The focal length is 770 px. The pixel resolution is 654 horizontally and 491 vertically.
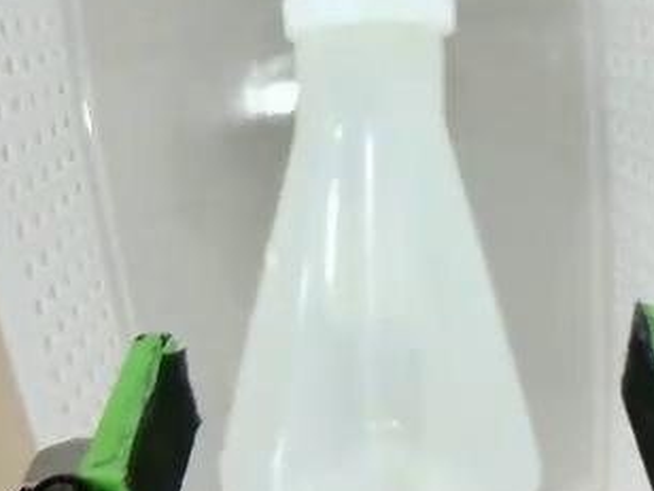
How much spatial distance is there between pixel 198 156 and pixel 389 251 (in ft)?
0.303

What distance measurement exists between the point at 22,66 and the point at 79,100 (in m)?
0.041

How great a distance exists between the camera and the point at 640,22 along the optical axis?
222 mm

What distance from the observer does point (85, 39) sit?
25.9cm

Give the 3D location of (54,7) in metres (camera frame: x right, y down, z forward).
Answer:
(-0.096, -0.080, 0.247)

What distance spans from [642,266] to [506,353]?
0.066 metres

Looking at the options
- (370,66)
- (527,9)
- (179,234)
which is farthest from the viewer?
(179,234)

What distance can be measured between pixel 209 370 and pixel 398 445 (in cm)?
10.5

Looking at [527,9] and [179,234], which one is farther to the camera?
[179,234]

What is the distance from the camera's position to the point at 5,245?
212mm

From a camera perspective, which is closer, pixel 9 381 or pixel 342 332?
pixel 342 332

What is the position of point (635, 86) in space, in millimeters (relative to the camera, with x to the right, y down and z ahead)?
(101, -51, 234)

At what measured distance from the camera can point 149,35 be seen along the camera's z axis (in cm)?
25.8

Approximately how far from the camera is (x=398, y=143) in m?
0.212

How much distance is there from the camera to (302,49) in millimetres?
218

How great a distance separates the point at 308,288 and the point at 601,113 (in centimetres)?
12.9

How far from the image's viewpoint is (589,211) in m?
0.276

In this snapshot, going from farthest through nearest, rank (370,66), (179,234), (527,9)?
(179,234) > (527,9) > (370,66)

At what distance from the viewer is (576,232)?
0.279 m

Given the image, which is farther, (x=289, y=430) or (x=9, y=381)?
(x=9, y=381)

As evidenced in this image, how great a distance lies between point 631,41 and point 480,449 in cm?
13.8

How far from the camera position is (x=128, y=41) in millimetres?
259

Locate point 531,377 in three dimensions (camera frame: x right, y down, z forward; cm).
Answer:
(8.1, 5.4, 29.9)
